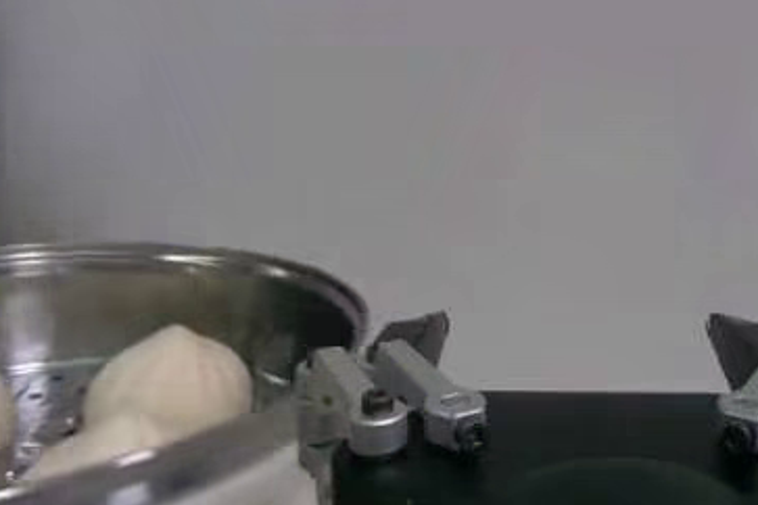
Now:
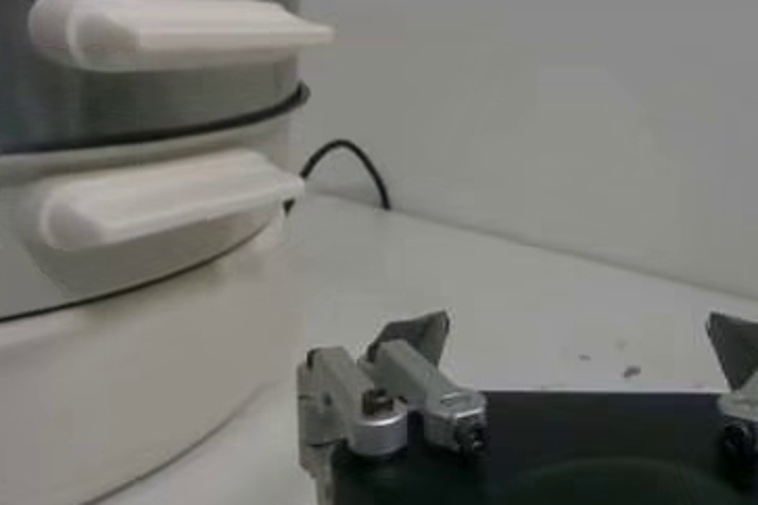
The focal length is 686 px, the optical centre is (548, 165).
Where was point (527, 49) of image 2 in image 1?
[628, 335]
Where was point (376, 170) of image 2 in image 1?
hidden
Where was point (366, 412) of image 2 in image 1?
on the gripper
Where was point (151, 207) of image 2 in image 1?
out of view
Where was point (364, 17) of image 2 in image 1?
[460, 275]
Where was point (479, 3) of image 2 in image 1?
[578, 278]
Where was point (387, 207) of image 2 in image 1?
hidden
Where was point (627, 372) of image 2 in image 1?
out of view
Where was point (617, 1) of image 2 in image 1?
[729, 299]
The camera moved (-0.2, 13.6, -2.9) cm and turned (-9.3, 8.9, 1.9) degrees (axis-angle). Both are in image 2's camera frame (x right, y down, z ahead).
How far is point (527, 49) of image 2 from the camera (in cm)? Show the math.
Match in image 1: (628, 335)
Lens distortion: small
Corrected for the turn = (628, 335) rotated by (9.3, -8.9, -1.9) degrees = (524, 219)
Shift in y = 219 - 49 = 170 px
Pixels from centre = 219 - 165 = 54 px
Depth = (focal length * move down - pixels from centre * move ahead) / shift = (686 * 13.6 - 54 * (-2.9)) / 170 = (9329.6 - (-156.6)) / 170 = 9486.2 / 170 = 55.8 cm
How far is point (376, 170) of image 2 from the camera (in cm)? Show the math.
Match in image 1: hidden, so can't triangulate
Depth ~ 63.7 cm
